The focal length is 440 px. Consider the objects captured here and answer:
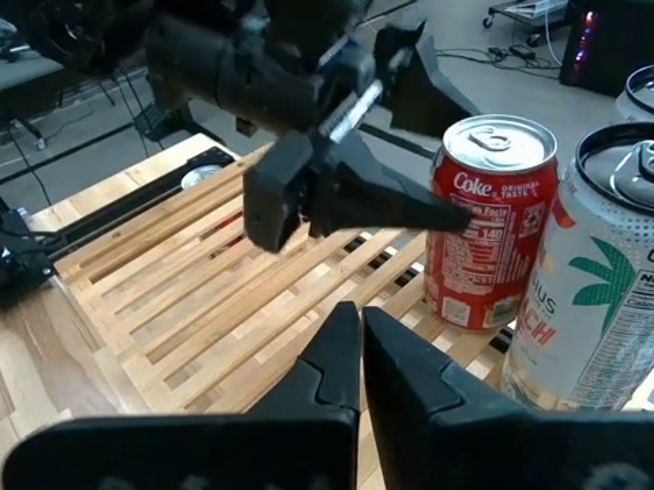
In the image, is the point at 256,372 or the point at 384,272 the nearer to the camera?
the point at 256,372

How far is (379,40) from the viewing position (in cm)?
26.8

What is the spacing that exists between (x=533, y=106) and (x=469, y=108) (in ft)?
8.311

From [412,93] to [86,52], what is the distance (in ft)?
0.643

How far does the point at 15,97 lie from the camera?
83.9 centimetres

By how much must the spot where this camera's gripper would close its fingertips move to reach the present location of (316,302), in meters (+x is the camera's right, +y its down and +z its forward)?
(-0.018, 0.024, 0.212)

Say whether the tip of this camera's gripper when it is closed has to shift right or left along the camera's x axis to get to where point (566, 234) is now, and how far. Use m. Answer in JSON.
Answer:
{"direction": "right", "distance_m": 0.072}

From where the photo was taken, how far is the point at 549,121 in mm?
2327

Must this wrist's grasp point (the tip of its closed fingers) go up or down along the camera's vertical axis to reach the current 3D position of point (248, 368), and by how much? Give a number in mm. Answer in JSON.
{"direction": "down", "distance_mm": 64}

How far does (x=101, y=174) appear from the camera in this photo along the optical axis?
7.945 feet

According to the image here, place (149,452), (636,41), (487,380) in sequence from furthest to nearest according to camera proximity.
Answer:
(636,41) > (487,380) > (149,452)

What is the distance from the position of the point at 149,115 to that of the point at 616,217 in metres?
2.924

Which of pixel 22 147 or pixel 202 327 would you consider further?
pixel 22 147

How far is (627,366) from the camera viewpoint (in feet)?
0.561

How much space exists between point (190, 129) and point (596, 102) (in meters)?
2.325

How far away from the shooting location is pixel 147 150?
8.433ft

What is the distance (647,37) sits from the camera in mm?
2184

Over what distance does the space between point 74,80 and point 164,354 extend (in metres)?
0.834

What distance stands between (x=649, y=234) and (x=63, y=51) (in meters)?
0.307

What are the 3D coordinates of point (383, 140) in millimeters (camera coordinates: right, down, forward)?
(301, -555, 2352)

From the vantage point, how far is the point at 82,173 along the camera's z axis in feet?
8.068

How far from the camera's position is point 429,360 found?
0.074 metres

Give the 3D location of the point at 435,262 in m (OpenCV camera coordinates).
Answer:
(0.069, 0.011, 0.280)

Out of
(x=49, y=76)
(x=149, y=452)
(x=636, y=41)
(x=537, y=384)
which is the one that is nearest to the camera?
(x=149, y=452)

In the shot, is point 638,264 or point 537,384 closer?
point 638,264

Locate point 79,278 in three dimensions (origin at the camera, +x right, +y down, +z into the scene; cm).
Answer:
(-20.7, 2.8, 36.7)

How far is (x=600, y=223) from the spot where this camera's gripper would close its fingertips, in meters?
0.084
